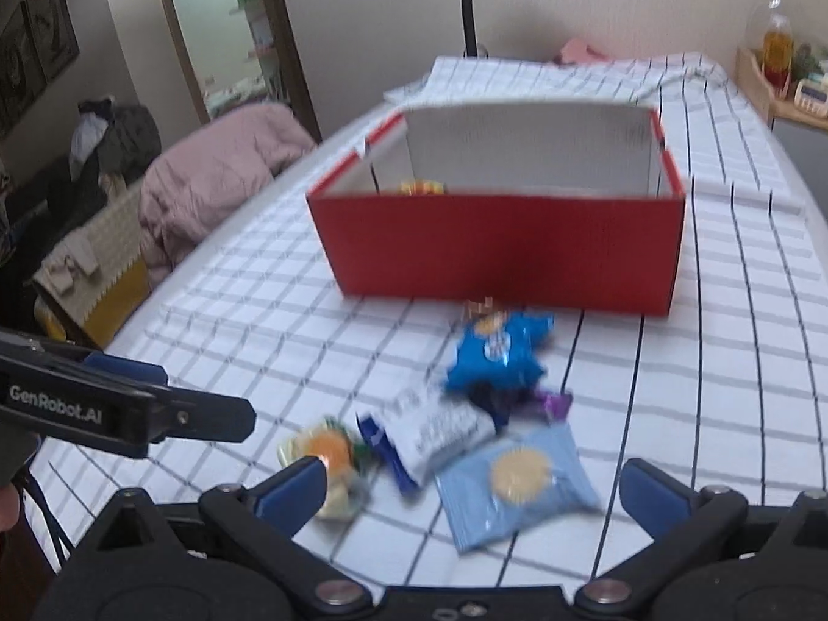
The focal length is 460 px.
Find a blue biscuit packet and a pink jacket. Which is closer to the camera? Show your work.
Blue biscuit packet: pixel (479, 516), depth ≈ 24.0 cm
Pink jacket: pixel (218, 167), depth ≈ 97.2 cm
Depths: 24.0 < 97.2
Closer: blue biscuit packet
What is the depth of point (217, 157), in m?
0.988
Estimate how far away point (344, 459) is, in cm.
25.4
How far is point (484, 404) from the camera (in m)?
0.282
